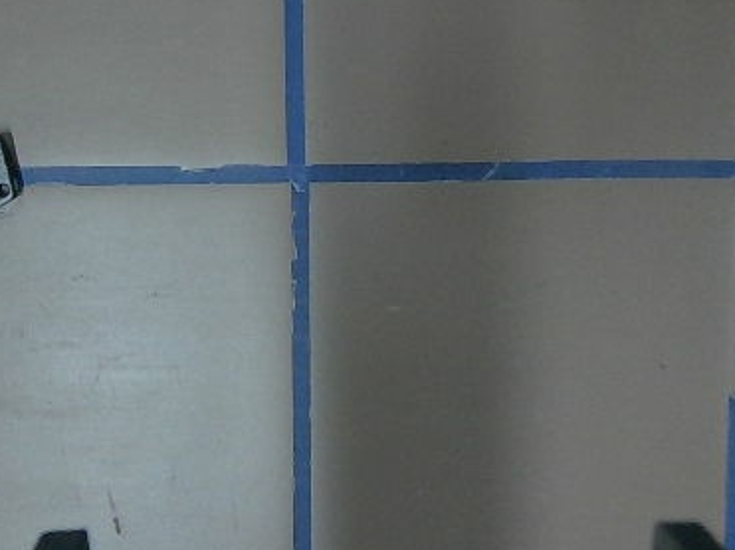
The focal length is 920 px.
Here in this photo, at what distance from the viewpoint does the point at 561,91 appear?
0.49 m

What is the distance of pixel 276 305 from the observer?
498mm

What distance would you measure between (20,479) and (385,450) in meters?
0.20

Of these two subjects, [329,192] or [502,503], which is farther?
[502,503]

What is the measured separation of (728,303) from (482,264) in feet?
0.45

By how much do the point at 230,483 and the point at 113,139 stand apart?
7.85 inches

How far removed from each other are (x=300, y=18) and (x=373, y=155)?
0.08 meters

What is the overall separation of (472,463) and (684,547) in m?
0.39

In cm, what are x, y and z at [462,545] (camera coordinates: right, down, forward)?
(5.2, 15.0, 52.9)

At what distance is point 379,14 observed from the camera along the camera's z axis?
1.570 ft

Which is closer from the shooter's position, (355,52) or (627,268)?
(355,52)

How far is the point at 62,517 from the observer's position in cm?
50.7

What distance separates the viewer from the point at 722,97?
1.646ft

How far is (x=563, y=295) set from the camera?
511 millimetres

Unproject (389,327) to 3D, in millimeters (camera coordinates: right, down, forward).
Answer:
(12, 28, 506)

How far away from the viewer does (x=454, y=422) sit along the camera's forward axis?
517mm

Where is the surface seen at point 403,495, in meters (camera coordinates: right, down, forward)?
(0.019, 0.122, 0.521)

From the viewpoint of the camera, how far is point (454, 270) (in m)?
0.50

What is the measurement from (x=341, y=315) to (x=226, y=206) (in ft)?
0.28

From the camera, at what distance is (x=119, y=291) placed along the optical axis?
49.0 cm

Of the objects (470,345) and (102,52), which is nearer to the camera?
(102,52)
